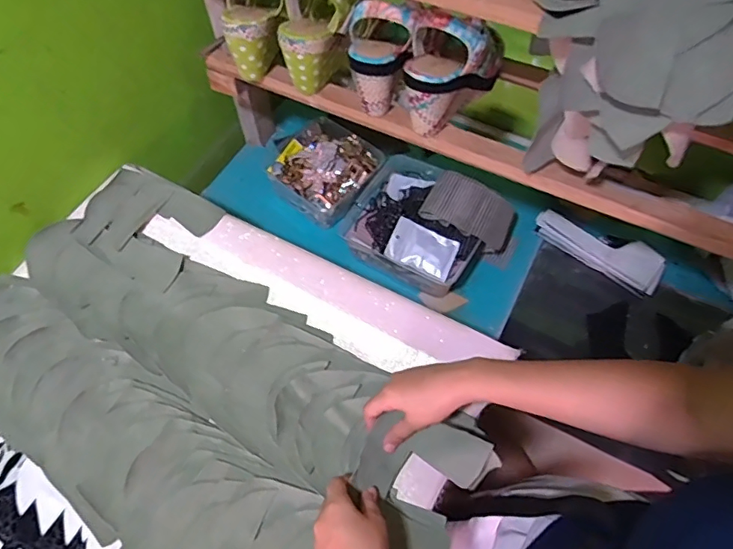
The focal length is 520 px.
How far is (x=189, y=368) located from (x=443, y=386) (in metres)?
0.30

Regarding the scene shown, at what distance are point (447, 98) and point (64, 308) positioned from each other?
53.8 centimetres

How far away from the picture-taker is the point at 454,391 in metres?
0.50

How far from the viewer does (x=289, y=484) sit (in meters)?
0.55

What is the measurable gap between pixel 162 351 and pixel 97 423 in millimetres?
102

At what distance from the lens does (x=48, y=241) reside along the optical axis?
696 millimetres

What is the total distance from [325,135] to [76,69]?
0.40 metres

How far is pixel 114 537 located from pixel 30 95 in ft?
1.67

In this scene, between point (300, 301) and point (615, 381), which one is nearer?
point (615, 381)

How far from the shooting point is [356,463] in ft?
1.80

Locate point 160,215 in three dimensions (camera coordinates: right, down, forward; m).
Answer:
(-0.288, -0.083, 0.710)

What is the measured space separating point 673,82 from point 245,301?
1.649ft

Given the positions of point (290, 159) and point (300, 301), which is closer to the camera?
point (300, 301)

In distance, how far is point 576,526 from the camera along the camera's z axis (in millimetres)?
428

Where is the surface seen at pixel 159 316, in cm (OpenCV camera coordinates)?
(-26.1, 5.3, 64.2)

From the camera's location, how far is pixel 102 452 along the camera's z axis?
55.0 cm

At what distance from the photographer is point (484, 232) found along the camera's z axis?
30.48 inches

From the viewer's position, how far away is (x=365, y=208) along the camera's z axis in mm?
841

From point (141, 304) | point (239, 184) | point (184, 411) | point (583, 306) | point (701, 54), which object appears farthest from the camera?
point (239, 184)

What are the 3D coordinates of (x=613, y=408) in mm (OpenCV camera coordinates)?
(205, 112, 443)

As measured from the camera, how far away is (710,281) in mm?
811

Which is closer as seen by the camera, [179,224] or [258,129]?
[179,224]

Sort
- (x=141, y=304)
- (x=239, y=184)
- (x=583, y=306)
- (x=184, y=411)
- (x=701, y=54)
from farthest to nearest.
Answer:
(x=239, y=184) > (x=583, y=306) > (x=141, y=304) > (x=184, y=411) > (x=701, y=54)
